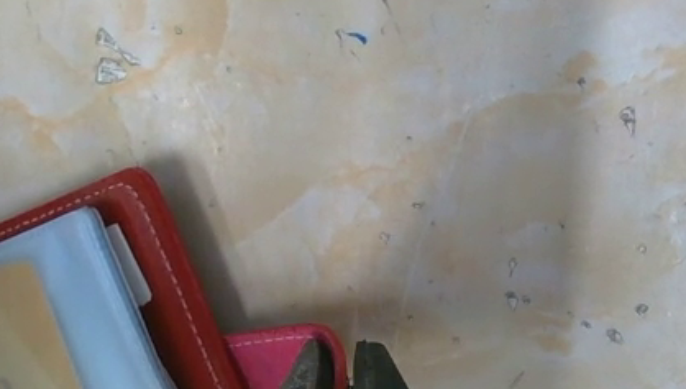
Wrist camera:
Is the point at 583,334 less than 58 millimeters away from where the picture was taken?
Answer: No
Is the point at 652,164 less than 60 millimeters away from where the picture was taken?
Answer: No
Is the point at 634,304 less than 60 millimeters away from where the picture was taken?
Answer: No
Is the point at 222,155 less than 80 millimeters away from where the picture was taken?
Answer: No
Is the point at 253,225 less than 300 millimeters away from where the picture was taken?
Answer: Yes
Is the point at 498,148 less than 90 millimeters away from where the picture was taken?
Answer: No
